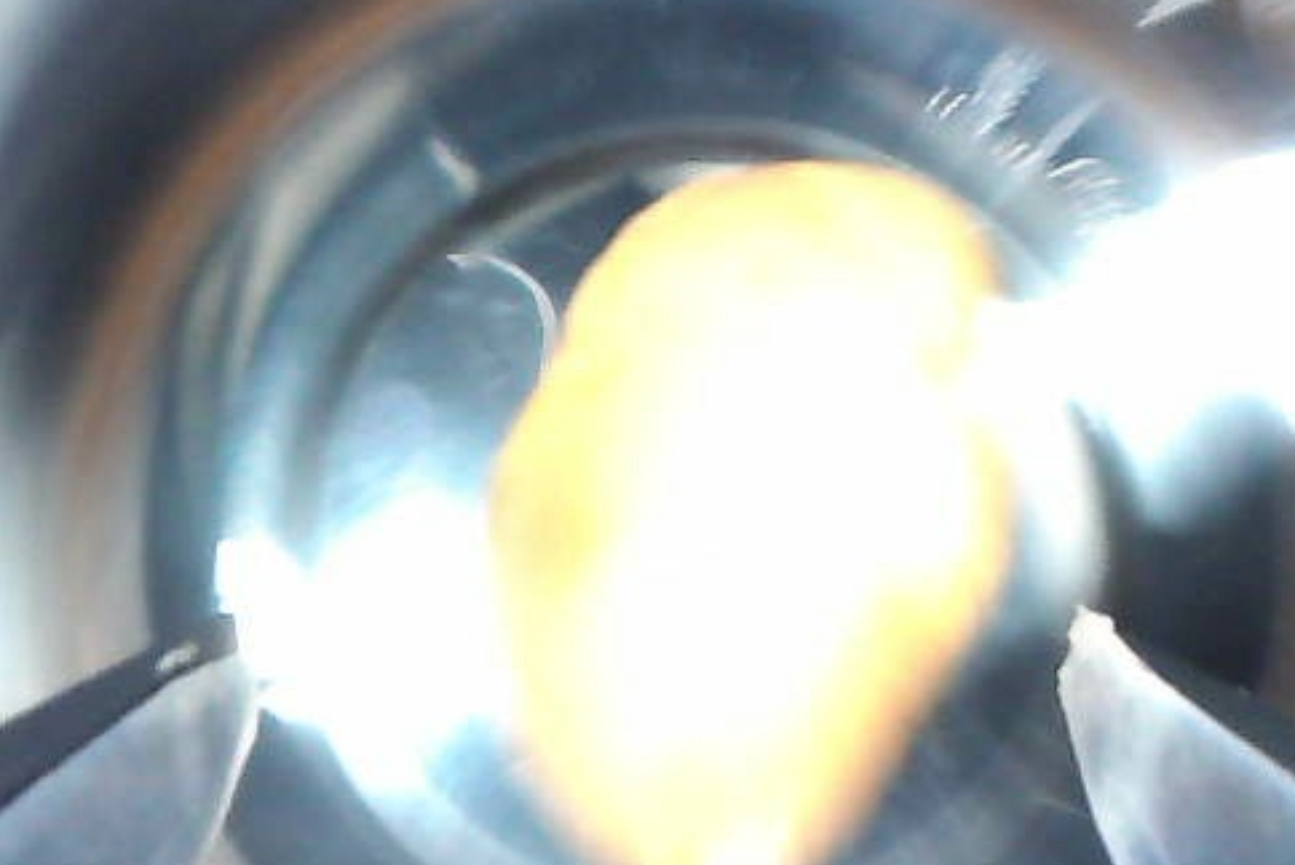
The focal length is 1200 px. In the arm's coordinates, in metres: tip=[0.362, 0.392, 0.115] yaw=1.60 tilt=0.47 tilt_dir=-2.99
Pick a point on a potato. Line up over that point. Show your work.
Potato: pixel (747, 547)
Going straight down, the gripper lands at: (659, 642)
Error right in the image ≈ 0.009 m
Error up in the image ≈ 0.011 m
Image right, in the arm's axes = (cos(yaw), sin(yaw)) = (cos(1.60), sin(1.60)) = (-0.029, 1.000)
Image up, in the arm's axes = (-sin(yaw), cos(yaw)) = (-1.000, -0.029)
Move = error right × image right + error up × image up = 0.009 × (-0.029, 1.000) + 0.011 × (-1.000, -0.029) = (-0.011, 0.009) m
Target = tip + move = (0.362, 0.392) + (-0.011, 0.009) = (0.351, 0.401) m
Length of the move = √((-0.011)² + 0.009²) = 0.014 m
Lined up to begin with (within 0.02 m)? 0.014 < 0.02, so yes
